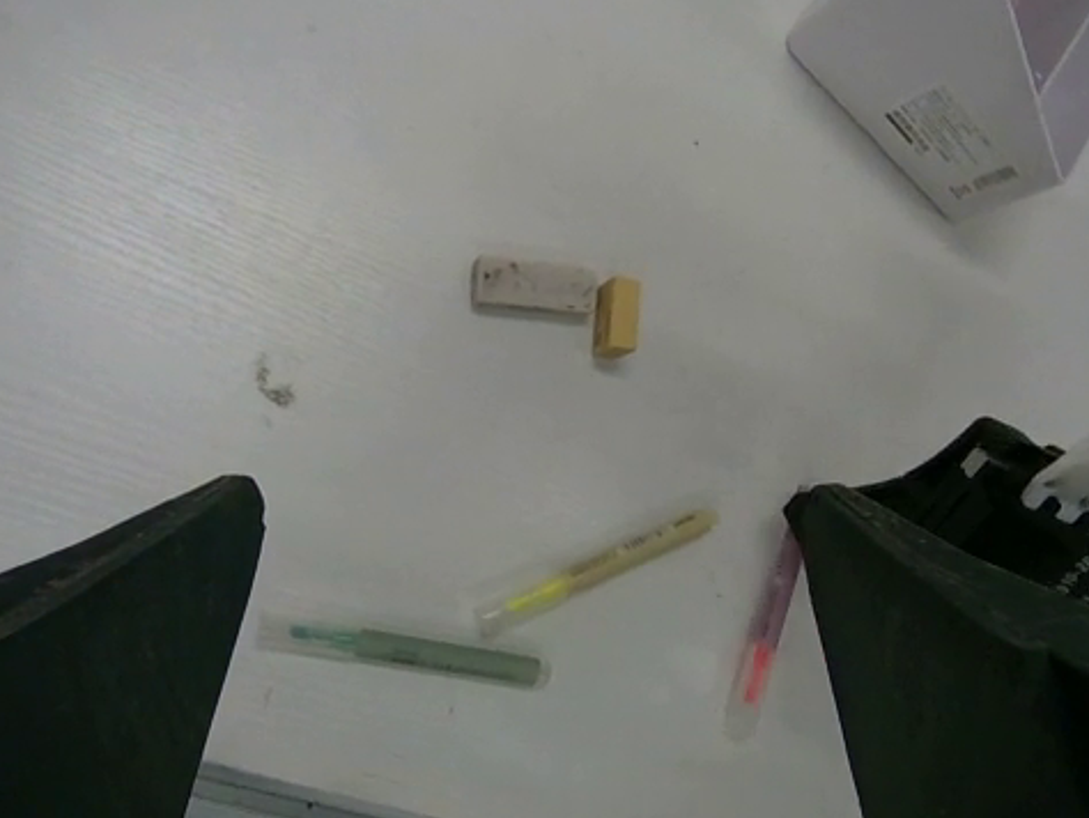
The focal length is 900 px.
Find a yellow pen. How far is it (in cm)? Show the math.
Pixel: (577, 577)
Edges: (479, 623), (716, 517)
Span in the image = sqrt((716 - 479)^2 + (623 - 517)^2) = 260 px
Physical span ≈ 11.8 cm
Distance = focal length * physical span / span in the image = 900 * 11.8 / 260 = 40.8 cm
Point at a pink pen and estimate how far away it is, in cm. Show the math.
Pixel: (766, 628)
Edges: (735, 738), (792, 537)
Span in the image = sqrt((792 - 735)^2 + (738 - 537)^2) = 209 px
Physical span ≈ 9.6 cm
Distance = focal length * physical span / span in the image = 900 * 9.6 / 209 = 41.3 cm
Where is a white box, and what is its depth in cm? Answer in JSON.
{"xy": [975, 58], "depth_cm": 40.5}
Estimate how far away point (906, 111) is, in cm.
45.3
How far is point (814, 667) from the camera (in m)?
0.424
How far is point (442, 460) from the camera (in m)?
0.376
